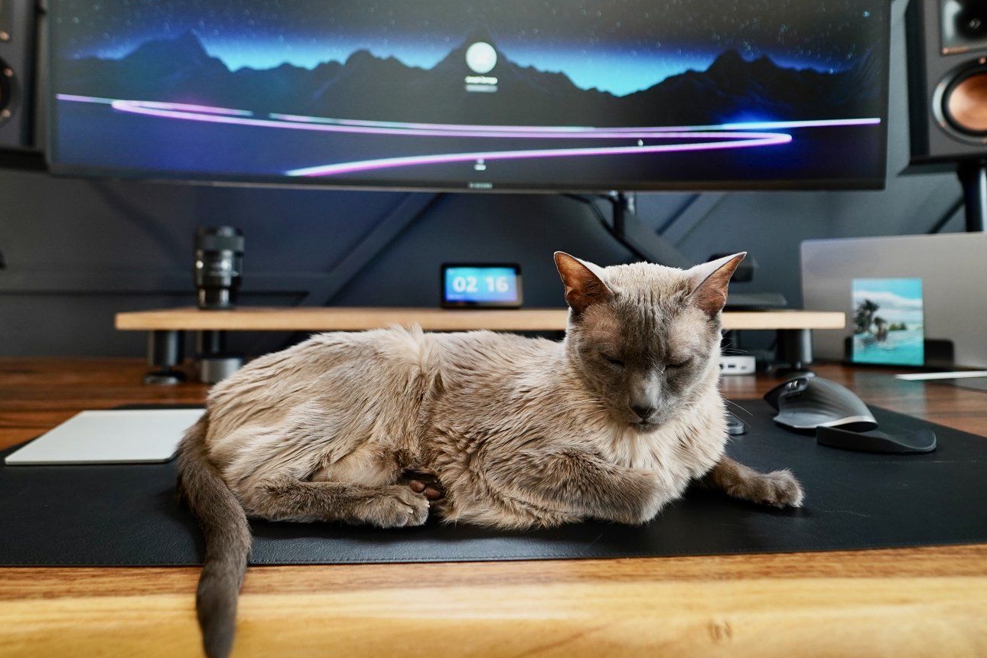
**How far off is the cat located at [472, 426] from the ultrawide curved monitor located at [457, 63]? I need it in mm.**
626

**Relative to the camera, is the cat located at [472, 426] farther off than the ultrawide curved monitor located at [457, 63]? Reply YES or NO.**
NO

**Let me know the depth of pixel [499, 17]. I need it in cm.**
101.3

